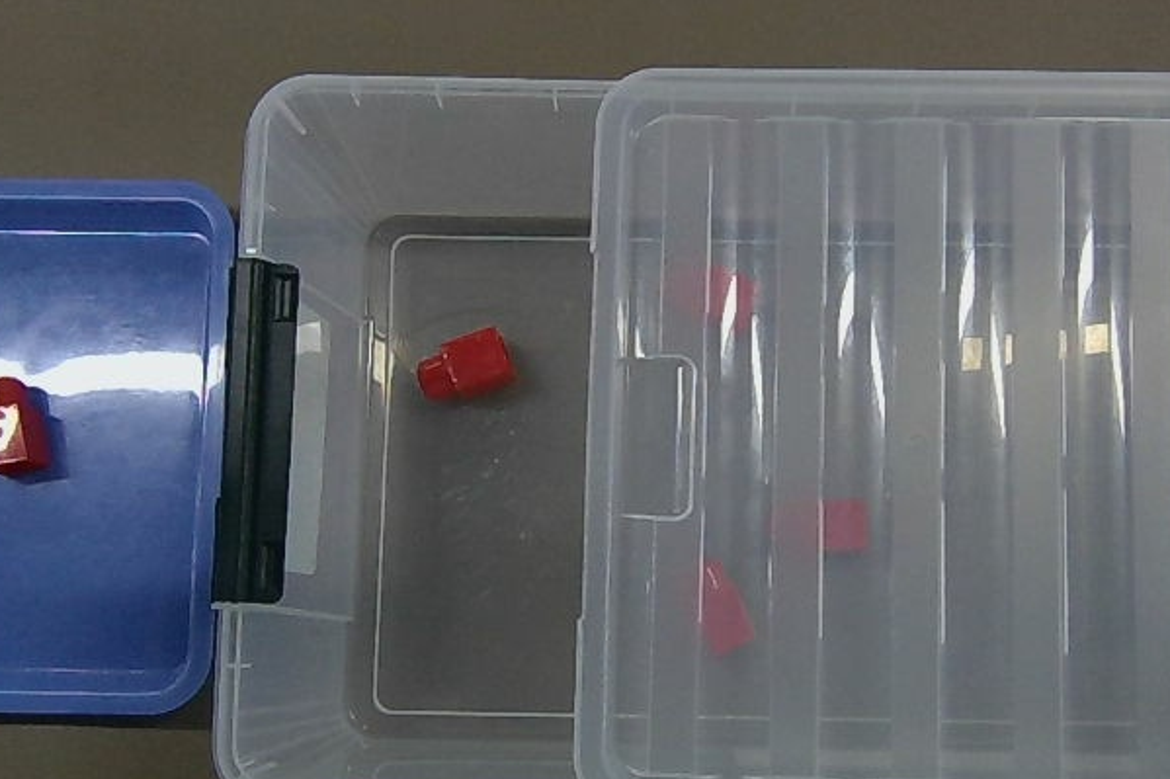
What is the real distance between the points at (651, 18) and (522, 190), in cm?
14.5
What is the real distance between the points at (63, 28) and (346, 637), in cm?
44.8
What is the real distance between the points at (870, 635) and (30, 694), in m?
0.52
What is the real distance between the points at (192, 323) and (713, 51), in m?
0.38
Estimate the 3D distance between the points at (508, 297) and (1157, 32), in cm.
46.5
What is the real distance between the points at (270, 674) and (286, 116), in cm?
34.9
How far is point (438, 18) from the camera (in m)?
0.89
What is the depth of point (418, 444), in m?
0.86
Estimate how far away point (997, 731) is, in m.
0.65
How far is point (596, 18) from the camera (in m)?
0.89
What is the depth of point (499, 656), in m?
0.84
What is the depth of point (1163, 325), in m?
0.69
